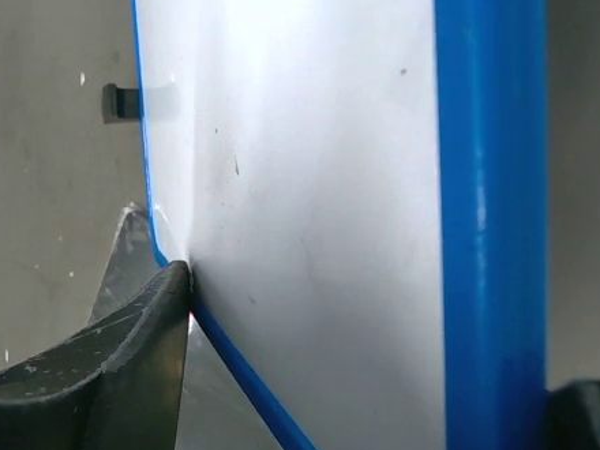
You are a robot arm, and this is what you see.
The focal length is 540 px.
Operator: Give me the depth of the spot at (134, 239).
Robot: 26.6 centimetres
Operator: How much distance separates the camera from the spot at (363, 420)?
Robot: 8.1 centimetres
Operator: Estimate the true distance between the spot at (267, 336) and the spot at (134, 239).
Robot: 17.5 centimetres
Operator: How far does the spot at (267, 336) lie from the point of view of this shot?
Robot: 10.9 centimetres
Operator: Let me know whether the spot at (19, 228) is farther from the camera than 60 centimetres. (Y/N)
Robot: N
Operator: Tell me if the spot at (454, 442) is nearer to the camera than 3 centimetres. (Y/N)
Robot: N
